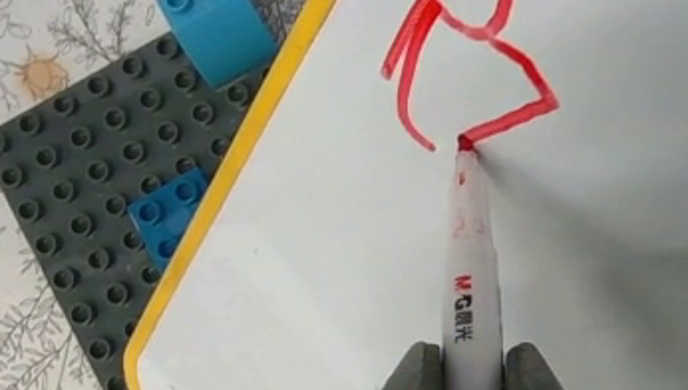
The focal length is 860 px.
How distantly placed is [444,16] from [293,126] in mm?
57

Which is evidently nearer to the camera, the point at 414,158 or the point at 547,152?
the point at 547,152

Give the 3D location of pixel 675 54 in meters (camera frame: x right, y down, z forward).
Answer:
(0.057, -0.024, 0.144)

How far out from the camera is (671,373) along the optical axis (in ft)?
0.547

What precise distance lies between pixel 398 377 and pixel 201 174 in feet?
0.769

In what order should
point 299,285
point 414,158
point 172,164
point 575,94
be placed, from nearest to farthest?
point 575,94, point 414,158, point 299,285, point 172,164

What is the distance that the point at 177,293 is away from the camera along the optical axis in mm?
285

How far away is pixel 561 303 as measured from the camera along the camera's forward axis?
0.593 feet

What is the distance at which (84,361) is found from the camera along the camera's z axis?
369mm

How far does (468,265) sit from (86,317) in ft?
0.815

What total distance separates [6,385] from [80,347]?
1.33 inches

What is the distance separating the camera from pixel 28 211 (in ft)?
1.227

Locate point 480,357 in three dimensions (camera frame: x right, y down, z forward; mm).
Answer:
(21, 25, 131)

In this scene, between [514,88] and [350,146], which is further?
[350,146]

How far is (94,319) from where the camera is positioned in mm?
361

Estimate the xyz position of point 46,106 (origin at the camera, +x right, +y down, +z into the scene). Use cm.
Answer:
(-12.0, -3.6, 38.0)

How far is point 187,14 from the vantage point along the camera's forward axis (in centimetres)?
34.5

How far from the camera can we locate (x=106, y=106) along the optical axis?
0.377m

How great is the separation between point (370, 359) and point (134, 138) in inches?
7.13

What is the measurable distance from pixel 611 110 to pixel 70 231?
0.867ft

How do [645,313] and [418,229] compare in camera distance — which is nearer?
[645,313]

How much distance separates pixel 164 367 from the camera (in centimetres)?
31.0

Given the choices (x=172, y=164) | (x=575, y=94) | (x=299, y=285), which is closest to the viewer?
(x=575, y=94)
